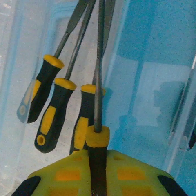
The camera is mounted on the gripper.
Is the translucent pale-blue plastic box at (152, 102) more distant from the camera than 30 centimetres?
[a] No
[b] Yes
[a] No
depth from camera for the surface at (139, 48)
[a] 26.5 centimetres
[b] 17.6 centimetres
[b] 17.6 centimetres
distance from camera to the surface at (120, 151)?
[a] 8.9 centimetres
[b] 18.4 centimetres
[b] 18.4 centimetres
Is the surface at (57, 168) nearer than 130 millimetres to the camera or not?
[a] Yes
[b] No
[a] Yes
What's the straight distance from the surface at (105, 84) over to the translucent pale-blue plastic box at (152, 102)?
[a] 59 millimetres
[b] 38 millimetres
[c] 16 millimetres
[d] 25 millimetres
[a] 59 millimetres
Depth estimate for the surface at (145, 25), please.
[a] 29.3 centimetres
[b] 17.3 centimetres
[b] 17.3 centimetres
